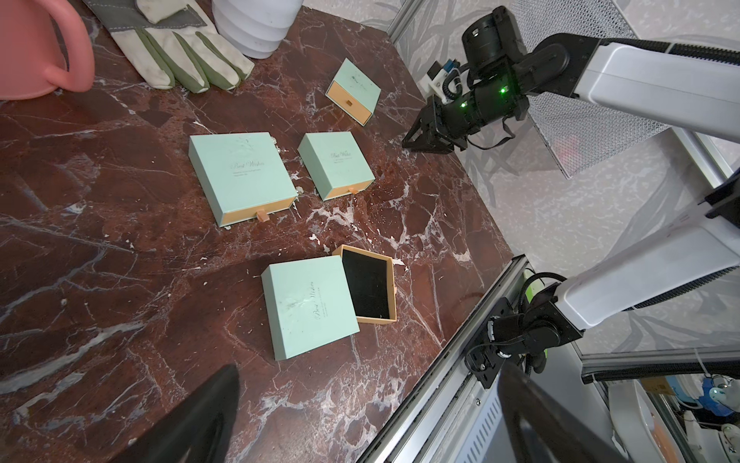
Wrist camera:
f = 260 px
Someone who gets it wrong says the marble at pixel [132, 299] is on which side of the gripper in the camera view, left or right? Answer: right
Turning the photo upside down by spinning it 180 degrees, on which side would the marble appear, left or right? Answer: right
